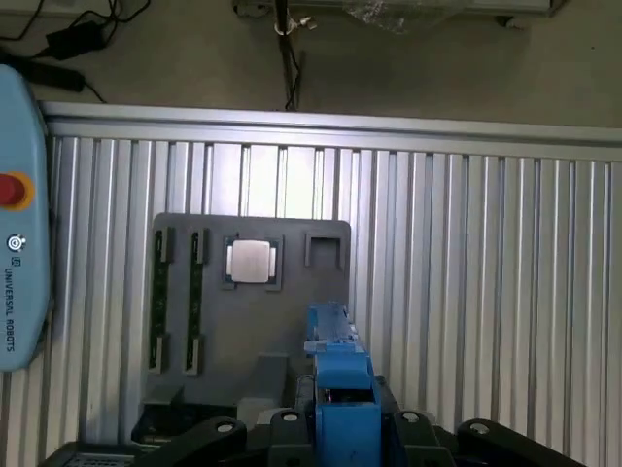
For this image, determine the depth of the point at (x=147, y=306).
It's roughly 40.0 cm from the lens.
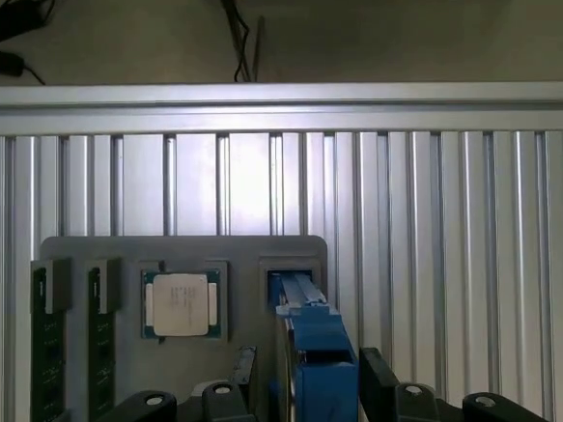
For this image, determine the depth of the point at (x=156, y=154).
It's roughly 27.9 cm from the lens.
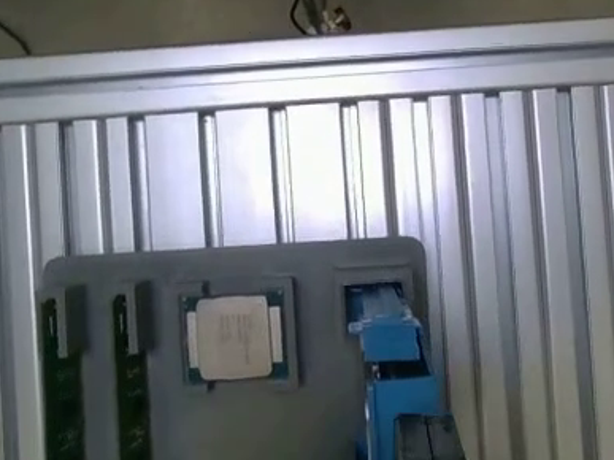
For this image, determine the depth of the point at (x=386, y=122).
It's roughly 34.1 cm from the lens.
